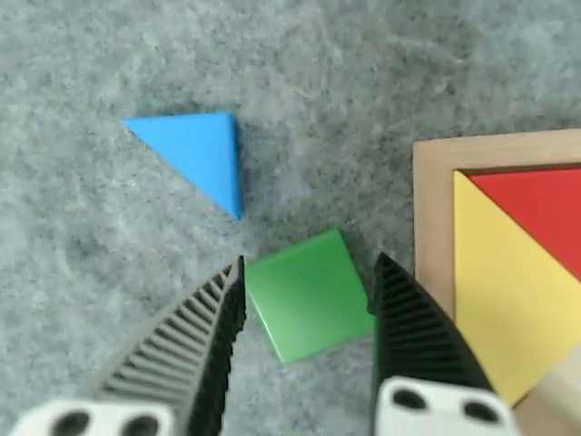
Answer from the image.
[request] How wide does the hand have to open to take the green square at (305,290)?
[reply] Roughly 1.3 inches.
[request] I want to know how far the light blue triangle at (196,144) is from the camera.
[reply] I'd say 4.6 inches.
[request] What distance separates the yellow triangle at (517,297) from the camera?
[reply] About 4.6 inches.
